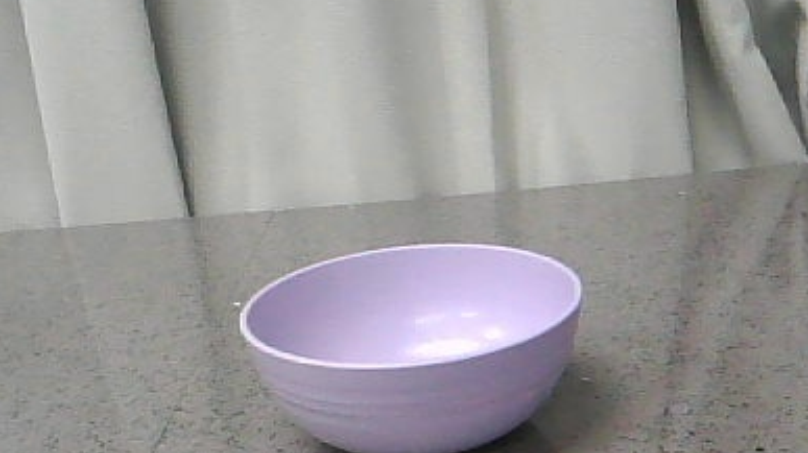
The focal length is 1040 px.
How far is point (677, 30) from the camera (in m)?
0.75
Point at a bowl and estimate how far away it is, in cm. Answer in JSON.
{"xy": [333, 345], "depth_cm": 44.7}
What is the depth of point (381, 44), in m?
0.75
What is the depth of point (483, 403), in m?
0.36
